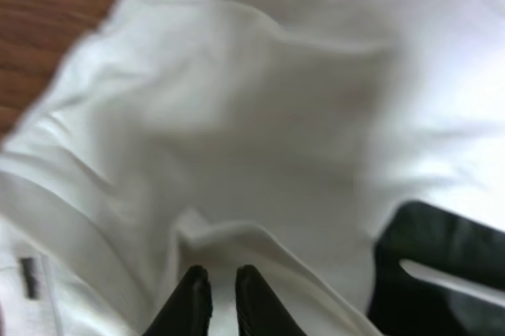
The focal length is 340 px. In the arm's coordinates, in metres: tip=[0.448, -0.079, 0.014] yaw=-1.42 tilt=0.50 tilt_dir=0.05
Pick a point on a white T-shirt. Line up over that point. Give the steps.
White T-shirt: at (269, 105)
Spot straight below the gripper: (216, 264)
Offset right in the image ~ 0.018 m
Offset up in the image ~ 0.056 m
Image right, in the arm's axes = (cos(yaw), sin(yaw)) = (cos(-1.42), sin(-1.42)) = (0.150, -0.989)
Image up, in the arm's axes = (-sin(yaw), cos(yaw)) = (0.989, 0.150)
Move = offset right * image right + offset up * image up = 0.018 * (0.150, -0.989) + 0.056 * (0.989, 0.150) = (0.058, -0.009) m
Target = tip + move = (0.448, -0.079) + (0.058, -0.009) = (0.506, -0.088) m
Distance to move = sqrt(0.058**2 + (-0.009)**2) = 0.059 m
Lined up before moving (within 0.02 m)? 0.059 >= 0.02, so no
